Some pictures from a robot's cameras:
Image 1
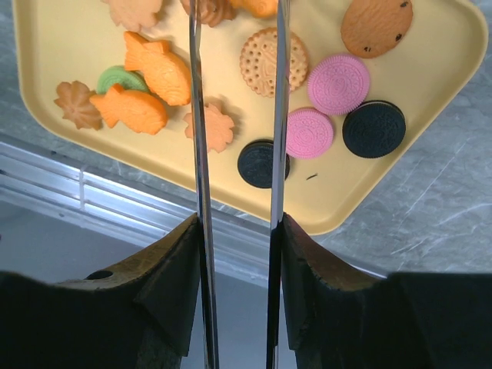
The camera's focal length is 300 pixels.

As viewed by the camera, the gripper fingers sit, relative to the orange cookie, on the left.
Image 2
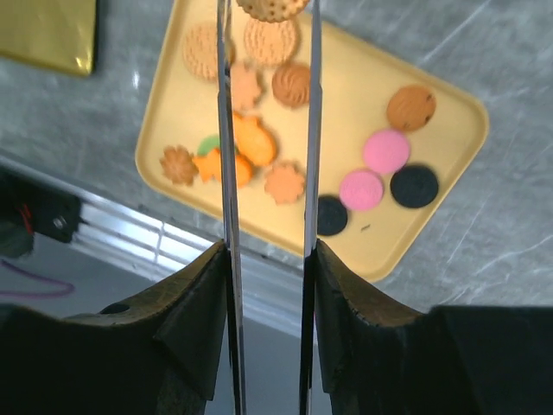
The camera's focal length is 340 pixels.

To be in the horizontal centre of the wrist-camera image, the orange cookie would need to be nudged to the left.
